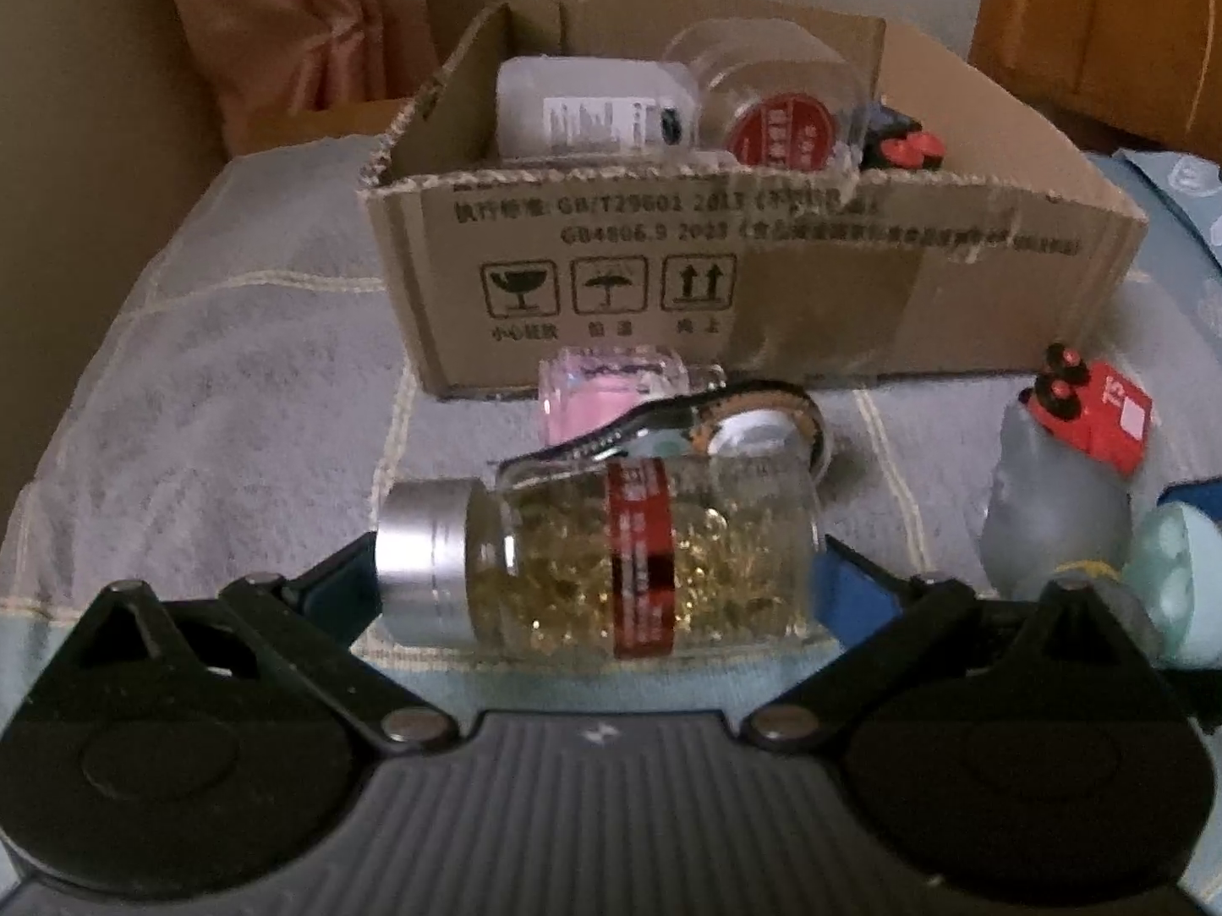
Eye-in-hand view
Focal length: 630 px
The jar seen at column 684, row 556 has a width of 40 millimetres.
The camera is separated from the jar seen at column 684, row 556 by 116 millimetres.
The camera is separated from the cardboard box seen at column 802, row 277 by 166 millimetres.
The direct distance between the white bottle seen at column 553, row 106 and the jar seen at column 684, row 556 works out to 192 millimetres.
